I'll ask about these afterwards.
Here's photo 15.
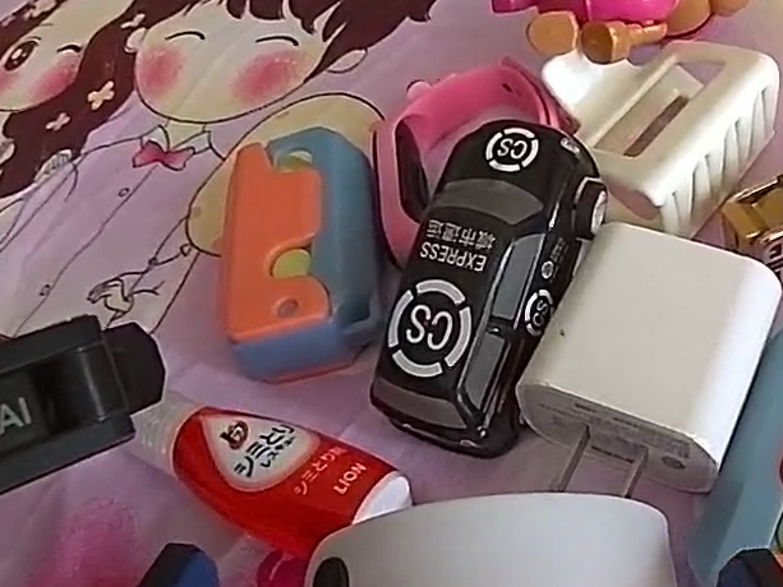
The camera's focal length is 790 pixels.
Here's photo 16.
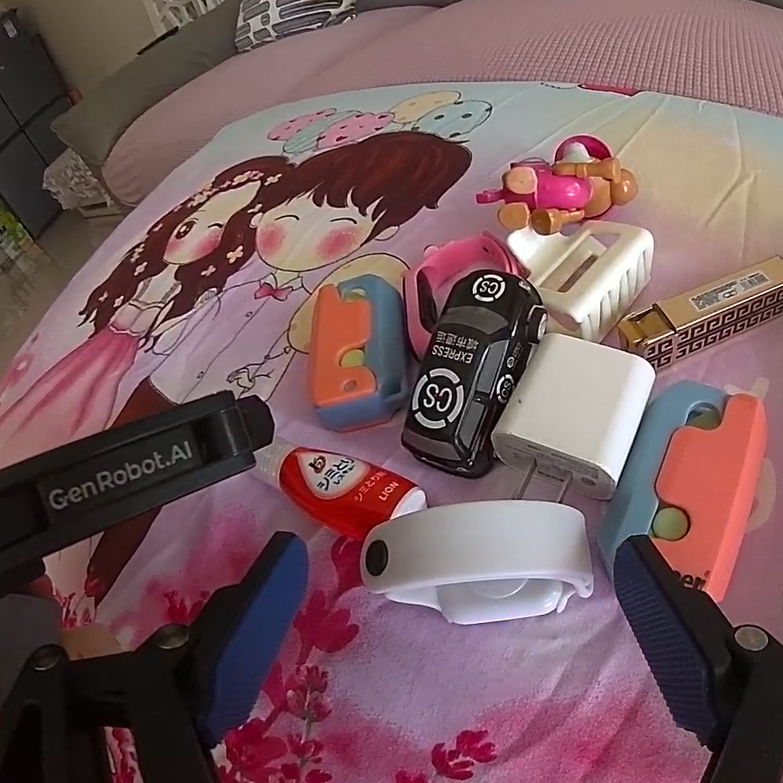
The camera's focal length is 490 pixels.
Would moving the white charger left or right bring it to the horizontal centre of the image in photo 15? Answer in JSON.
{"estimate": "left"}
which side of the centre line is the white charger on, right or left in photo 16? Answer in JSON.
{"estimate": "right"}
